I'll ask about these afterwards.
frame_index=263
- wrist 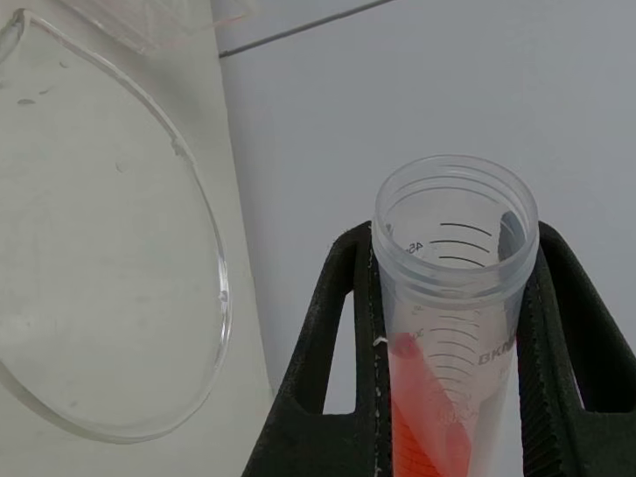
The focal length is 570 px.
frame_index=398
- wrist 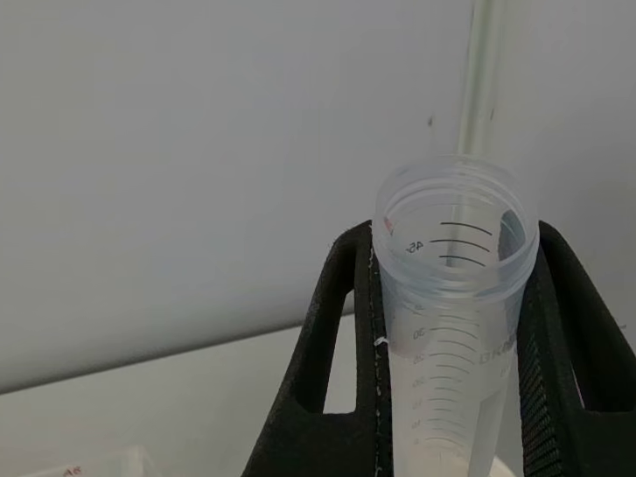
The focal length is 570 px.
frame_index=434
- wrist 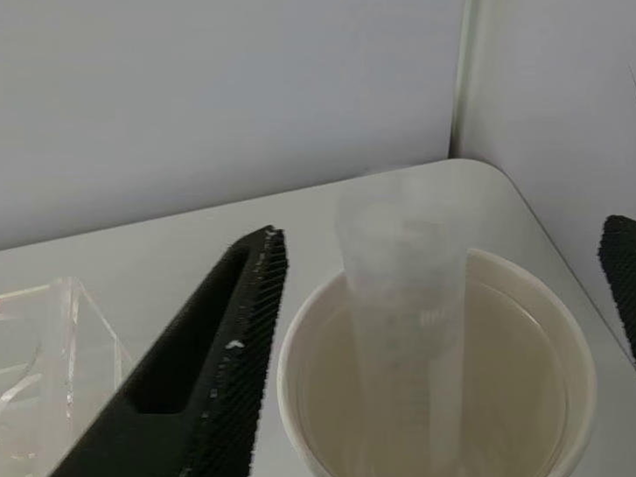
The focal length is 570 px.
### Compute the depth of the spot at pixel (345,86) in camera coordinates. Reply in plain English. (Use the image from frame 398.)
Roughly 28.0 centimeters.

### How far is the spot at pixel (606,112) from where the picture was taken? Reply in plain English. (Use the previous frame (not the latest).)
Maybe 19.9 centimeters.

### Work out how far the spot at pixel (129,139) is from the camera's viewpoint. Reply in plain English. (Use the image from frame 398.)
27.5 centimeters or so.

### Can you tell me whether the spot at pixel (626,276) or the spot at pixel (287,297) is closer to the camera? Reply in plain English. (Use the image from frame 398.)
It's the spot at pixel (626,276).

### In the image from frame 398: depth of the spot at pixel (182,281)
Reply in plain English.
Around 33.9 centimeters.

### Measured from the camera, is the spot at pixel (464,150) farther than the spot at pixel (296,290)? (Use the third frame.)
Yep

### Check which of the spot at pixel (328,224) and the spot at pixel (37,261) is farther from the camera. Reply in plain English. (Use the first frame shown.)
The spot at pixel (328,224) is the farther one.

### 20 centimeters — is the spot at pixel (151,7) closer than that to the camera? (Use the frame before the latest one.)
Nope

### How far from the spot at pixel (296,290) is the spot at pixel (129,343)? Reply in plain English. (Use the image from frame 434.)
Around 7.6 centimeters.

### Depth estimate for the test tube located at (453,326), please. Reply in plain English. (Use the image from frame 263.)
I'd say 10.5 centimeters.

